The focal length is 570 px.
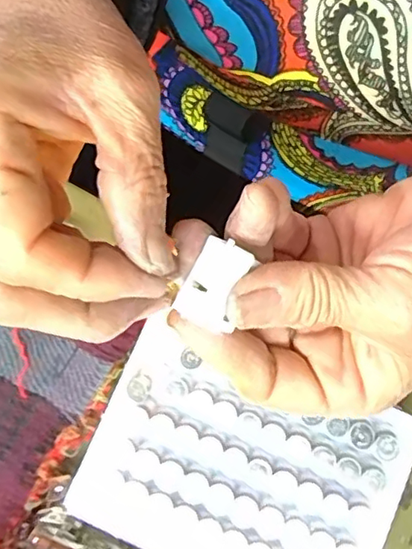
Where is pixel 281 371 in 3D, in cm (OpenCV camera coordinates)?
(2.7, 3.3, 20.4)

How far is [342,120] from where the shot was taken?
0.963 ft

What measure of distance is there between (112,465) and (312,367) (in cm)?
10.7

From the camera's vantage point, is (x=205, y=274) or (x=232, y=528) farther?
(x=232, y=528)

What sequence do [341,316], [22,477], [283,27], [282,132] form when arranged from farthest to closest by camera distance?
[282,132]
[22,477]
[283,27]
[341,316]

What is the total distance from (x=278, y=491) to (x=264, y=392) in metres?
0.078

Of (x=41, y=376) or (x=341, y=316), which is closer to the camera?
(x=341, y=316)

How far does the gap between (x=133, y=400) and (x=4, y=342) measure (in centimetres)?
7.0

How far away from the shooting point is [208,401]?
25.9 cm

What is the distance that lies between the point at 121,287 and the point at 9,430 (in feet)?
0.494

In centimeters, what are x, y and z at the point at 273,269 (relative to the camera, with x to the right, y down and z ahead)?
(2.2, -0.2, 18.0)

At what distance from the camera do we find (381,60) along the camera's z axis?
0.233m

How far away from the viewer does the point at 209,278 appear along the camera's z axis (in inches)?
7.16

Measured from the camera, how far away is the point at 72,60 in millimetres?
164

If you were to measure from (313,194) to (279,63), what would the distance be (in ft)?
0.478

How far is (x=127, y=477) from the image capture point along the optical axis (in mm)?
262

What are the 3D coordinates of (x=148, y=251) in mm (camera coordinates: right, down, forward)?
(-16, -8, 169)

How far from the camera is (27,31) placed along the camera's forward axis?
16.2cm

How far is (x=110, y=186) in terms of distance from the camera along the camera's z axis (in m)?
0.168

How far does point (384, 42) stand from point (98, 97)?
0.436ft

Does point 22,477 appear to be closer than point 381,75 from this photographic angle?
No

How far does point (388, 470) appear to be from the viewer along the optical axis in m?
0.254

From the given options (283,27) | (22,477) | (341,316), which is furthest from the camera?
(22,477)
